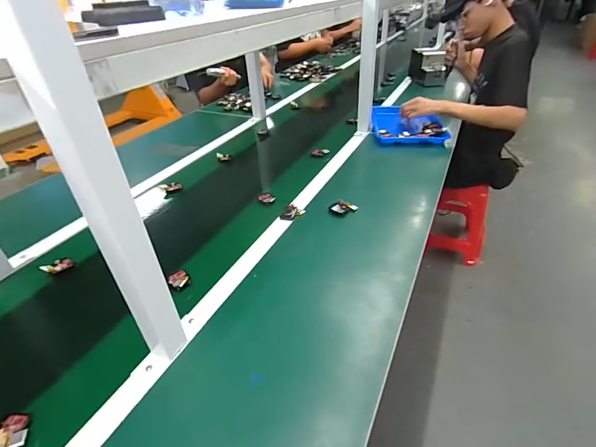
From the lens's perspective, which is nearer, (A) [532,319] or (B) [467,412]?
(A) [532,319]

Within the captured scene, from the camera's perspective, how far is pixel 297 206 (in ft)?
2.71

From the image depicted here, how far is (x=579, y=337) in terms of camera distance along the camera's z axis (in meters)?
1.20

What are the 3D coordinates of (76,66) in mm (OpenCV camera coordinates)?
(-197, -140, 323)

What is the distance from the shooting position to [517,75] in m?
1.08

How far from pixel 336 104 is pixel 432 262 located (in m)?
1.39

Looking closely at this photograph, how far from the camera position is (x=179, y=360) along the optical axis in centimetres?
53.3

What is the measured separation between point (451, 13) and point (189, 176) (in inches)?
40.92

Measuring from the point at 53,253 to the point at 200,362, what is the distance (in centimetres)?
45.5

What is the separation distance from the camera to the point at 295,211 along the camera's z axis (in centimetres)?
81.1

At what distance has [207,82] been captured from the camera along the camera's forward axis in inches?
66.66

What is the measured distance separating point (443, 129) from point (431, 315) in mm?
641

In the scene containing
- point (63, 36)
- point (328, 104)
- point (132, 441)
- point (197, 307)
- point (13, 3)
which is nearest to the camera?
point (13, 3)

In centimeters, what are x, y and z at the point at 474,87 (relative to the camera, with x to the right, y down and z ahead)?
(65.8, -50.4, 126.3)

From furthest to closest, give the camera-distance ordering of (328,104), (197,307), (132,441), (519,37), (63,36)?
(328,104) → (519,37) → (197,307) → (132,441) → (63,36)

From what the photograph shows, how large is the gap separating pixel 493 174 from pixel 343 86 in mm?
1394

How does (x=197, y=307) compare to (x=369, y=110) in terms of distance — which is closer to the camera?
(x=197, y=307)

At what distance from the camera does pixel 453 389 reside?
59.66 inches

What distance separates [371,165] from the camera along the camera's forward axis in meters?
1.19

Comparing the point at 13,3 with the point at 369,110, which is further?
the point at 369,110

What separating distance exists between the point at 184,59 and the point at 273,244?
376mm

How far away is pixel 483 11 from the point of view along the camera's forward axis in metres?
1.12

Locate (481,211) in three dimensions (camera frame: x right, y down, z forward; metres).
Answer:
(0.753, -0.049, 1.389)
